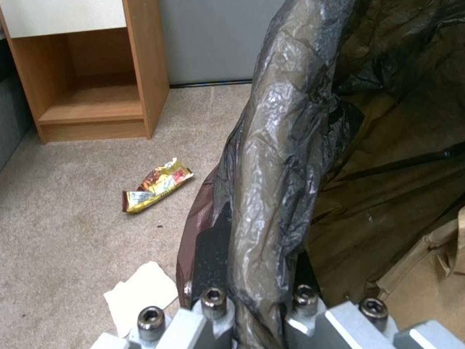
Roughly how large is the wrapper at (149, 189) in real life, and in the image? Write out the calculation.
Physical size ≈ 18.4 cm
Edges: (122, 208), (184, 166)
Apparent size = sqrt((184 - 122)^2 + (208 - 166)^2) = 75 px
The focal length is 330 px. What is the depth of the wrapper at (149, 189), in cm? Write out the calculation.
Distance from the camera = focal length * physical size / apparent size = 330 * 18.4 / 75 = 81.0 cm
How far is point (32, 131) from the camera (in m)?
1.051
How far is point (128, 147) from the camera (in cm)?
96.7
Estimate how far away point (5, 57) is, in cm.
98.2
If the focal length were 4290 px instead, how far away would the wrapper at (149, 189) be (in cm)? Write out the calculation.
Distance from the camera = focal length * physical size / apparent size = 4290 * 18.4 / 75 = 1052.5 cm
